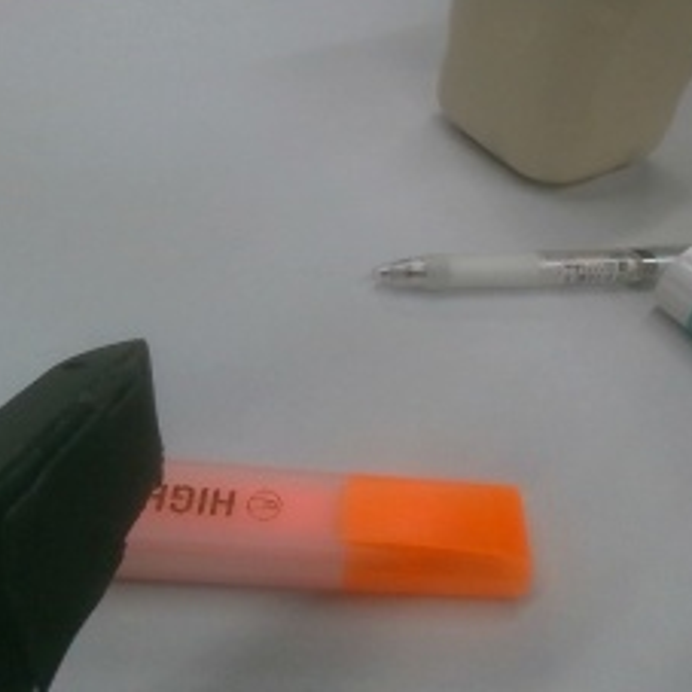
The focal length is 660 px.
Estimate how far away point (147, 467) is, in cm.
8.7
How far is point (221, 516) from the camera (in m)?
0.137
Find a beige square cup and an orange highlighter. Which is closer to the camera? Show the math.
Beige square cup: at (580, 35), depth ≈ 21.6 cm
Orange highlighter: at (242, 525), depth ≈ 13.6 cm
Depths: 13.6 < 21.6
Closer: orange highlighter
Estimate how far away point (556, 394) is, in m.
0.190
